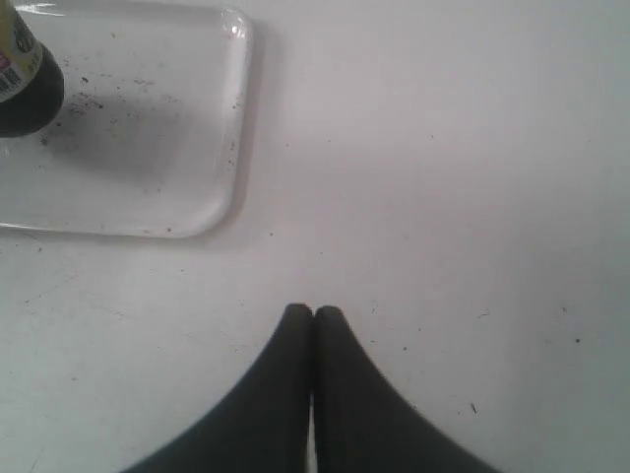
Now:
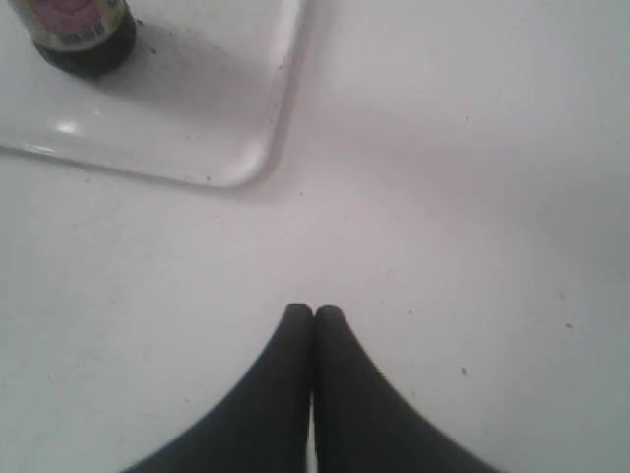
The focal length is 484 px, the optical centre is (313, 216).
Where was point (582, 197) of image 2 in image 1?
[562, 199]
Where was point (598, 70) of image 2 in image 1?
[555, 71]
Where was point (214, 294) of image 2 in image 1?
[186, 353]
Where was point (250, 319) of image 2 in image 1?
[229, 376]
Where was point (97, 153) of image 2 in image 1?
[48, 218]
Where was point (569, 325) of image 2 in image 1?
[573, 335]
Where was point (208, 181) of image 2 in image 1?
[169, 232]
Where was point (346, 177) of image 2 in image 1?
[315, 210]
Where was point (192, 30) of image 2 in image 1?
[139, 82]
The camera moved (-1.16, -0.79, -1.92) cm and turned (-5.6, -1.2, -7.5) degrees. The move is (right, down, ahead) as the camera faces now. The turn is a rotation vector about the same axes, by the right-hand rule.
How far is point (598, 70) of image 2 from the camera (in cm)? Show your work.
In image 1: (555, 71)
Lens distortion: small
Corrected for the turn = (555, 71) rotated by (5.6, 1.2, 7.5) degrees = (597, 51)
Shift in y = 51 - 70 = -19 px
Pixels from centre = 51 - 216 = -165 px
Depth = (focal length * move down - pixels from centre * move ahead) / shift = (484 * (-0.79) - (-165) * (-1.92)) / (-19) = (-382.36 - 316.8) / (-19) = -699.16 / (-19) = 36.8 cm
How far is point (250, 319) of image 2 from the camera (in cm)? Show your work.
In image 1: (229, 376)
Lens distortion: small
Corrected for the turn = (229, 376) rotated by (5.6, 1.2, 7.5) degrees = (225, 313)
Shift in x = 225 - 250 = -25 px
Pixels from centre = 225 - 313 = -88 px
Depth = (focal length * move right - pixels from centre * move ahead) / shift = (484 * (-1.16) - (-88) * (-1.92)) / (-25) = (-561.44 - 168.96) / (-25) = -730.4 / (-25) = 29.2 cm
